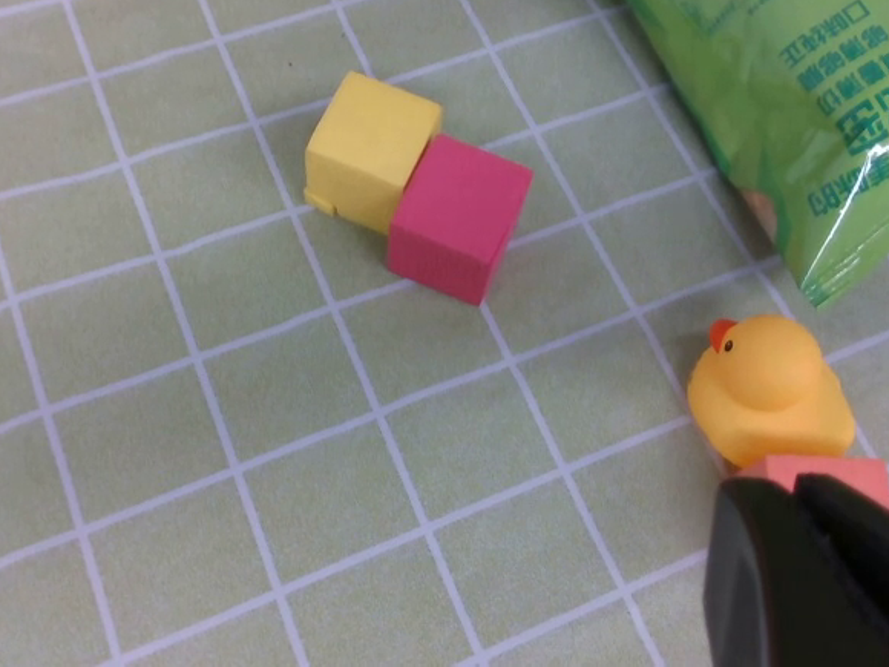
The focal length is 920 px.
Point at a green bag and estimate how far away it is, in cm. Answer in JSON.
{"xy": [784, 31], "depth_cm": 31.5}
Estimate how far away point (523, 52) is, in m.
0.377
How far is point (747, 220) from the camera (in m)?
0.349
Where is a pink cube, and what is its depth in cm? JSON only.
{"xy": [460, 207], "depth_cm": 30.1}
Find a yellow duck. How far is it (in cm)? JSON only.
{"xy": [762, 390], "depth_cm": 28.2}
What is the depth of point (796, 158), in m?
0.315
